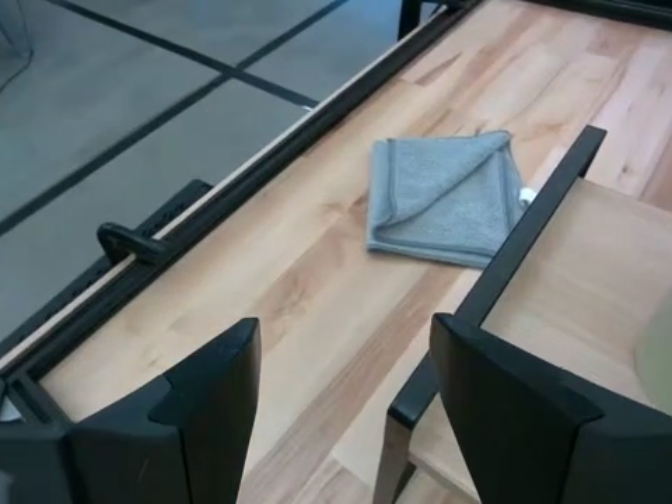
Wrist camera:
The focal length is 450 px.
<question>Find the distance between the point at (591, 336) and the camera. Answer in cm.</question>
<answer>21.8 cm.</answer>
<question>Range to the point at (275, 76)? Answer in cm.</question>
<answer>217.2 cm.</answer>
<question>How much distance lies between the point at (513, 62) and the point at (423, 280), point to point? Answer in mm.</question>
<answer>400 mm.</answer>
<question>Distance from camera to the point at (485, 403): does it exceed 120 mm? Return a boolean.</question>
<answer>False</answer>
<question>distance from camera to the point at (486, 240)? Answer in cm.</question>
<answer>43.4 cm.</answer>
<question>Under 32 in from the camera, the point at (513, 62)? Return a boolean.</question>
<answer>True</answer>
